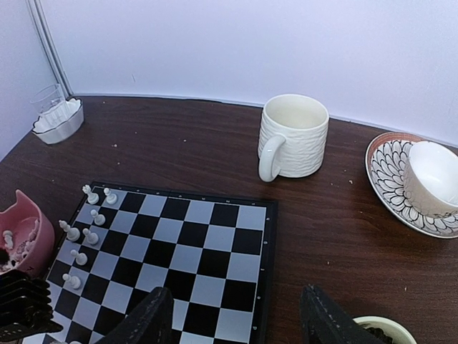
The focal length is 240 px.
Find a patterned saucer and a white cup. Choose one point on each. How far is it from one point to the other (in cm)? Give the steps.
Patterned saucer: at (387, 152), depth ≈ 34.3 cm
White cup: at (295, 121), depth ≈ 35.4 cm
Gap in the image plane ≈ 16.6 cm
Depth gap = 35.4 − 34.3 = 1.1 cm
Straight-line distance = √(gap in the image plane² + depth gap²) = √(16.6² + 1.1²) = 16.6 cm
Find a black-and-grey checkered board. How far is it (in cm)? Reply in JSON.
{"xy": [205, 247], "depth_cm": 26.0}
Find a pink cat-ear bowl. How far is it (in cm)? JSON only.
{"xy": [31, 213], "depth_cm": 29.3}
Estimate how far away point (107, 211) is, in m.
0.299
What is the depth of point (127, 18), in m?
0.441
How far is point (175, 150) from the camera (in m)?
0.400
